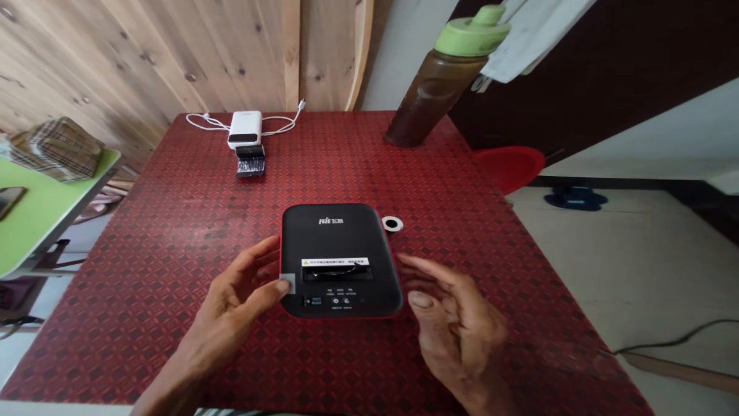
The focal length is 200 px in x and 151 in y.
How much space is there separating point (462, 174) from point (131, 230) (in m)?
0.65

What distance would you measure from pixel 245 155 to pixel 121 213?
11.09 inches

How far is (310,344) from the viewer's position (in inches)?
9.47

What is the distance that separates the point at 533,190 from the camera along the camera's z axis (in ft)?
5.99

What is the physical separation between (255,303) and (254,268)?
0.09m

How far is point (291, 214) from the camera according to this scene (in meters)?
0.23

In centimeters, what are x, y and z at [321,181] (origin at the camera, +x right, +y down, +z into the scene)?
(-9.3, -6.9, 39.0)

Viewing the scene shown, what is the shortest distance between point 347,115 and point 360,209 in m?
0.42

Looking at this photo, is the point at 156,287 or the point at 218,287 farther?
the point at 156,287

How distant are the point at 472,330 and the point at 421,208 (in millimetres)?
257

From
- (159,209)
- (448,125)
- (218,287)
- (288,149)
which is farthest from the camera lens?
(448,125)

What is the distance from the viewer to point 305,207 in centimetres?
23.7

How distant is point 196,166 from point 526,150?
1.40 meters

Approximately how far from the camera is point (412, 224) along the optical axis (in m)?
0.39

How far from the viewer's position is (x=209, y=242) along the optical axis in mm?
260

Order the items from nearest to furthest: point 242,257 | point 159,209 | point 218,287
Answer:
point 218,287 < point 242,257 < point 159,209

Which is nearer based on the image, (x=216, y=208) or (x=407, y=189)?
(x=216, y=208)

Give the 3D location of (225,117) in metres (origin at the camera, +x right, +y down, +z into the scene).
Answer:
(-0.373, -0.327, 0.438)

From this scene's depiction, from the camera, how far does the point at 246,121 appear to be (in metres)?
0.39

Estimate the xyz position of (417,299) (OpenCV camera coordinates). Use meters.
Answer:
(0.036, 0.101, 0.189)

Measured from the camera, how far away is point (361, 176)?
426 millimetres

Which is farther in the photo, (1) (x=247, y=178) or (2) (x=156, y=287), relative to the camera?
(1) (x=247, y=178)

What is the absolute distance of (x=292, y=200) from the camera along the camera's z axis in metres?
0.35
